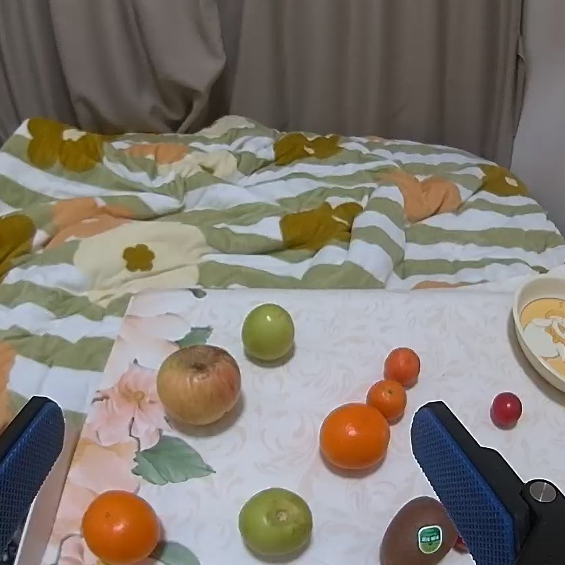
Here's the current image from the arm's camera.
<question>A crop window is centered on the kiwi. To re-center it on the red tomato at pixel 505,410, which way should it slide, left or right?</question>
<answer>right</answer>
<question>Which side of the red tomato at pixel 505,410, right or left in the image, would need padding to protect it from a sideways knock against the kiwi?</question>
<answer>left</answer>
